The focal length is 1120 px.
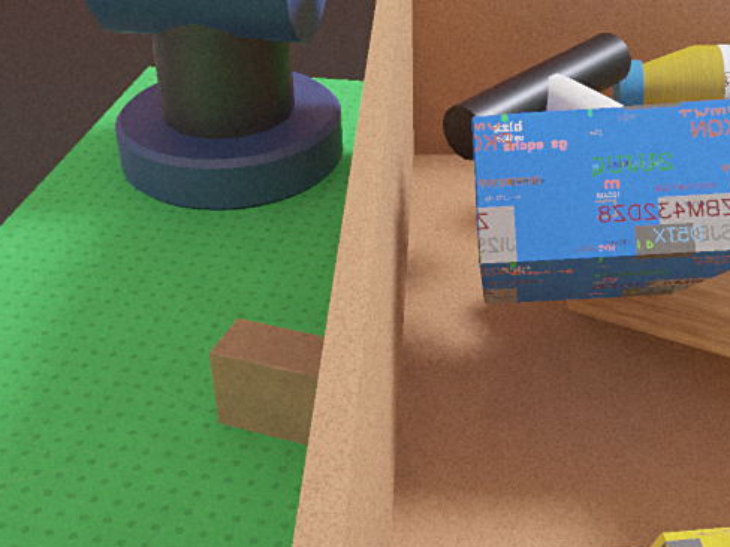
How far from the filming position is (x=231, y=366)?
1.630ft

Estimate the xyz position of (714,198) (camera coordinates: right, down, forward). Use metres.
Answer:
(0.138, -0.030, 0.438)

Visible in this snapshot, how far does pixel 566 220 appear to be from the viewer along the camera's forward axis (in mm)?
443

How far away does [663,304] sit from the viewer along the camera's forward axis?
51.1 cm

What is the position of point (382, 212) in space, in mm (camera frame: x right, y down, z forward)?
(6, -20, 371)

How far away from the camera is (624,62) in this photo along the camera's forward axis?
554mm

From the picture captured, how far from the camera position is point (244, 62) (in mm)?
659

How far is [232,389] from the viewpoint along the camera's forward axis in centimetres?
50.4

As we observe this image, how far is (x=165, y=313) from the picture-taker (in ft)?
1.951

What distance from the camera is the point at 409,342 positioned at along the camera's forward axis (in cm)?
56.2

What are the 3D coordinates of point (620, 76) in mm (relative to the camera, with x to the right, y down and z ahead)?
(128, -99, 557)

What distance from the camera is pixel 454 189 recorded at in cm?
68.8
